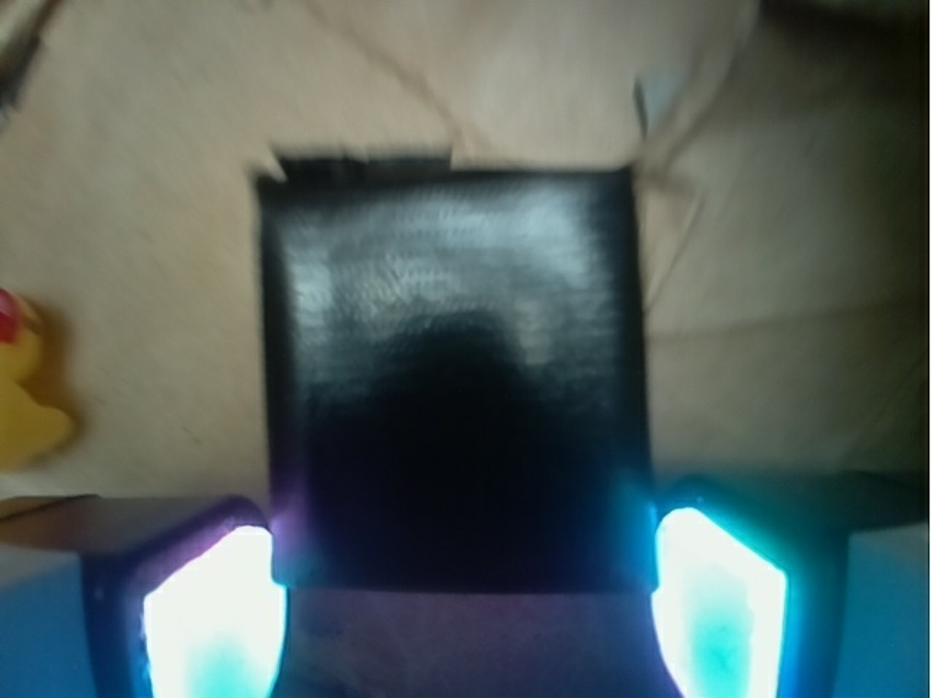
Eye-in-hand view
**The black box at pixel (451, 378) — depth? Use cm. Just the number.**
7.6

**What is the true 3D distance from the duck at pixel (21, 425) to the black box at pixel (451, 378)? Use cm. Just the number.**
7.3

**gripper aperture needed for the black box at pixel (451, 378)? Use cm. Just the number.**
6.1

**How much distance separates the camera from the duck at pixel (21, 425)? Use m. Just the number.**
0.075

